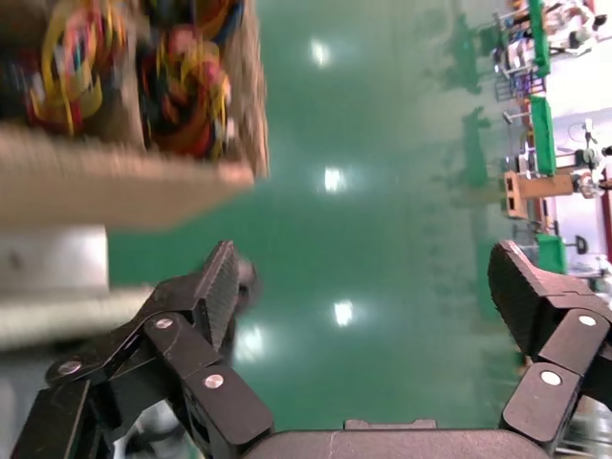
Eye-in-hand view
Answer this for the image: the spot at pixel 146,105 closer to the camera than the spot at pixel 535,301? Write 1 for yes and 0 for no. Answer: 0
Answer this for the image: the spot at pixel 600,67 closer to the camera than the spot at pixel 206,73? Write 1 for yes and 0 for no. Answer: 0
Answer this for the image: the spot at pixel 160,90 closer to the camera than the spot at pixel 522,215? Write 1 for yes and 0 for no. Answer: 1
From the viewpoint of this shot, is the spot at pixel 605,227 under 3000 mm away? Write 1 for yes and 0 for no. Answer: 0
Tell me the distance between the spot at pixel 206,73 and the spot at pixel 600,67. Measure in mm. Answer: 4694 mm
